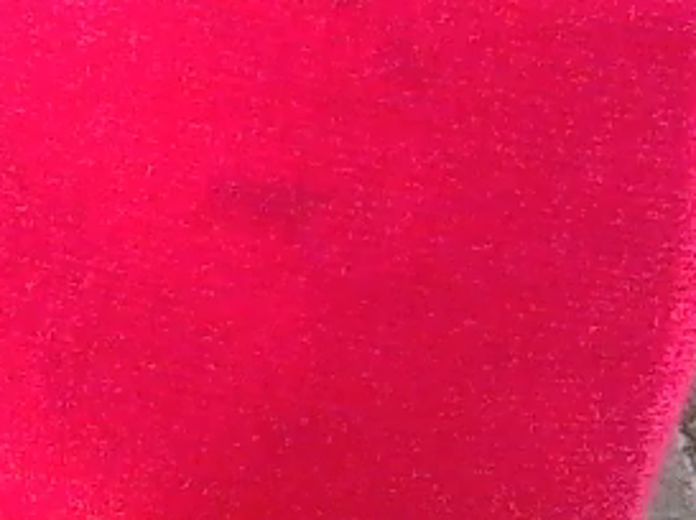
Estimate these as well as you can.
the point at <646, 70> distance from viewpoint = 6.9 centimeters.
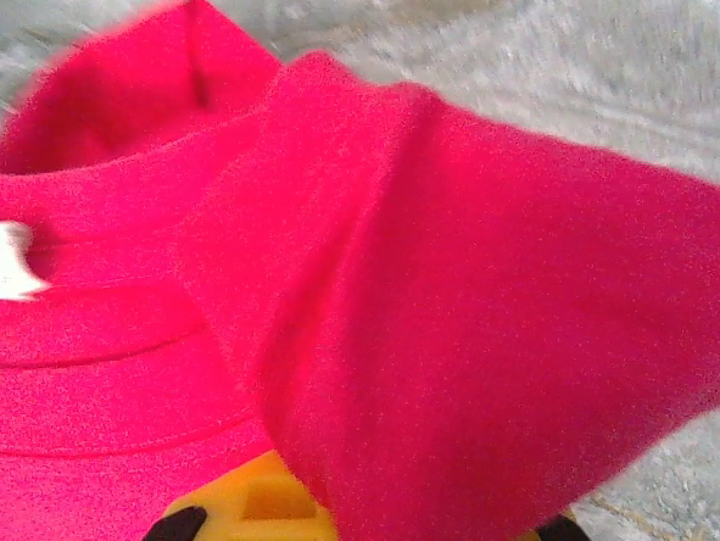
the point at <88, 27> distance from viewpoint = 25.0 centimeters.
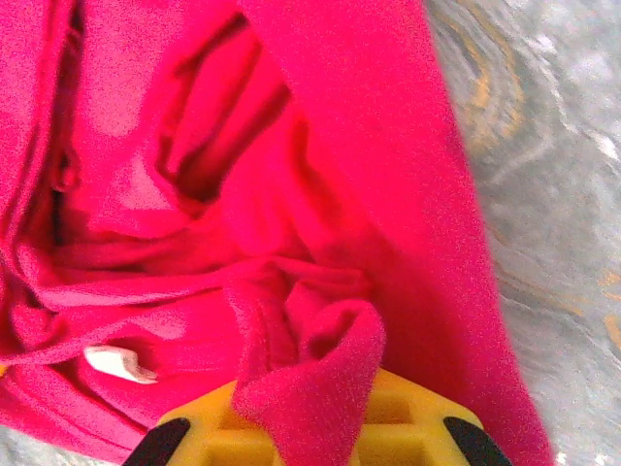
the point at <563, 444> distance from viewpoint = 11.4 centimeters.
